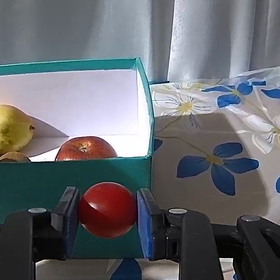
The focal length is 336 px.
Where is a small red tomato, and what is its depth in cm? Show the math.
Position in the image: (107, 209)
Edge pixels: (107, 181), (107, 238)
Size in pixels = 238 − 181 = 57 px
Real size ≈ 2.3 cm
Distance from the camera = focal length × real size / size in pixels = 336 × 2.3 / 57 = 13.6 cm
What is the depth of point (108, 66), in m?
0.404
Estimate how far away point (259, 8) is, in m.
0.521
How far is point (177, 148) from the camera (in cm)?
41.6
